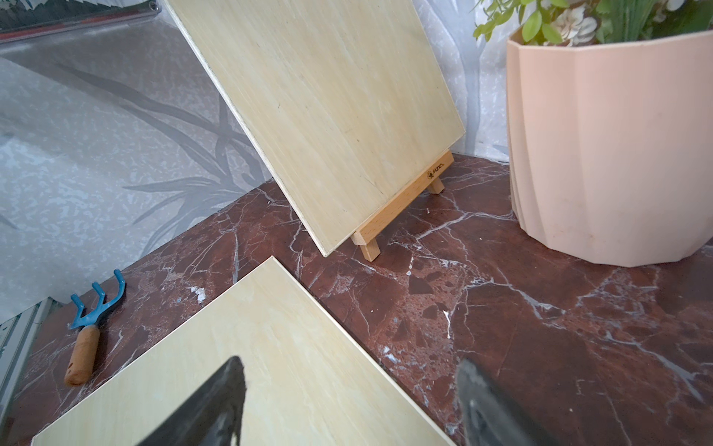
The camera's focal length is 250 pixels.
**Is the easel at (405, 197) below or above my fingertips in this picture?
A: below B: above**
B

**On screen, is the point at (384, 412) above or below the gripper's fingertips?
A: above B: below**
B

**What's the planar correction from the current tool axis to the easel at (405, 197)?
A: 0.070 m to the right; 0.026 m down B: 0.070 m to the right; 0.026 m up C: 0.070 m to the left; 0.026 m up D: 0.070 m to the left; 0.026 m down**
A

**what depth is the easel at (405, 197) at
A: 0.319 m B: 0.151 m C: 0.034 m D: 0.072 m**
A

